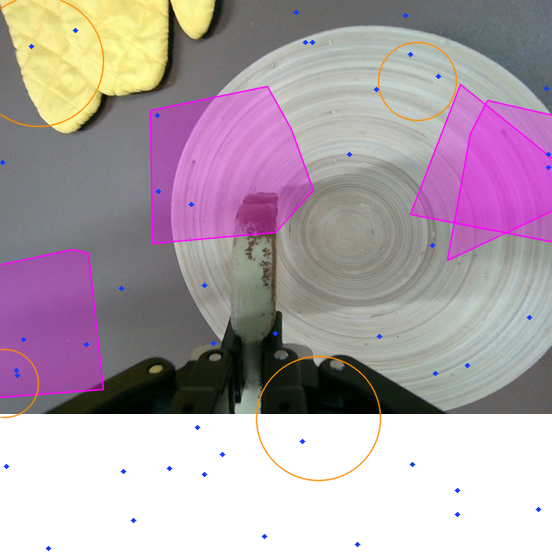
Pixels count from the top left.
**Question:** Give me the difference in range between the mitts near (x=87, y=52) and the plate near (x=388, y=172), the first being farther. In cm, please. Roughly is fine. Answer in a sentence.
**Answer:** The additional distance from the camera to the mitts near (x=87, y=52), beyond the plate near (x=388, y=172), is 6 cm.

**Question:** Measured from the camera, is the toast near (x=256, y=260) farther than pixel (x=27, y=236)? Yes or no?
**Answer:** no

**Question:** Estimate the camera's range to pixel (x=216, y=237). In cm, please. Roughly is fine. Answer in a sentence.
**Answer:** Pixel (x=216, y=237) has a depth from the camera of 30 cm.

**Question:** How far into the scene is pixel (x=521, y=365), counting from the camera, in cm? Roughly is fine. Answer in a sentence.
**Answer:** The picture puts pixel (x=521, y=365) at a depth of 23 cm.

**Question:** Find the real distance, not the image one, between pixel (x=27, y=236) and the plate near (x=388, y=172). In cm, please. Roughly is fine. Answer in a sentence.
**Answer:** The actual distance between pixel (x=27, y=236) and the plate near (x=388, y=172) is close to 45 cm.

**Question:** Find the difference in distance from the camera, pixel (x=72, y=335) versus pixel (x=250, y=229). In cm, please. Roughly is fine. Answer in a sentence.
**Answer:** With pixel (x=250, y=229) set to zero depth, pixel (x=72, y=335) sits at 32 cm.

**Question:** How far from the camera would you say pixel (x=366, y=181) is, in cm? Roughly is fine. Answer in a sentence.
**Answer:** From where the picture was taken, pixel (x=366, y=181) is about 26 cm away.

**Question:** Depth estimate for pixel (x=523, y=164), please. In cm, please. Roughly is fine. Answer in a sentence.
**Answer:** The camera sees pixel (x=523, y=164) at a depth of 21 cm.

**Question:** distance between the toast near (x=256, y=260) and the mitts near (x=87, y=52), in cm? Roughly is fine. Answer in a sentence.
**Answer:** The vector from the toast near (x=256, y=260) to the mitts near (x=87, y=52) has a length of 31 cm.

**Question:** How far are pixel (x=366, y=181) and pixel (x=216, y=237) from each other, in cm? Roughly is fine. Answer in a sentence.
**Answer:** From pixel (x=366, y=181) to pixel (x=216, y=237) it is 14 cm.

